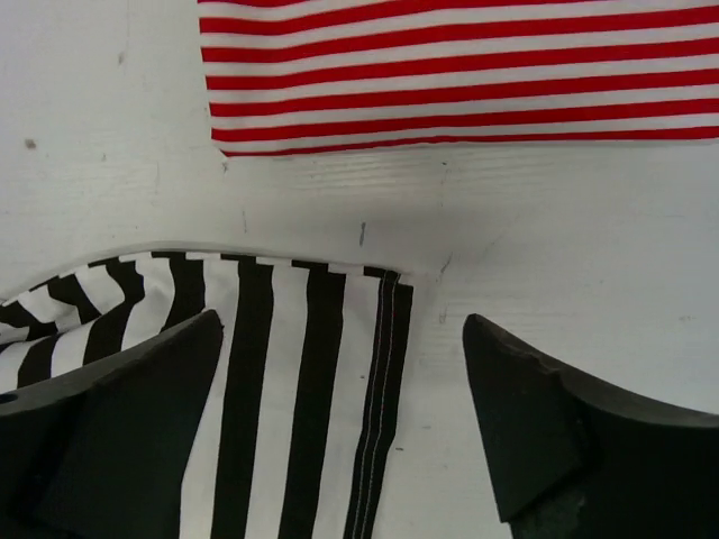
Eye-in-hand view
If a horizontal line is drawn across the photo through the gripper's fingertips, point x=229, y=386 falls below it.
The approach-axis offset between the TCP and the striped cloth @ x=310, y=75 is 85 mm.
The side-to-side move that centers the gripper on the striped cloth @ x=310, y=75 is 13 mm left.
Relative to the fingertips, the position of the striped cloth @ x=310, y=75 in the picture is higher.
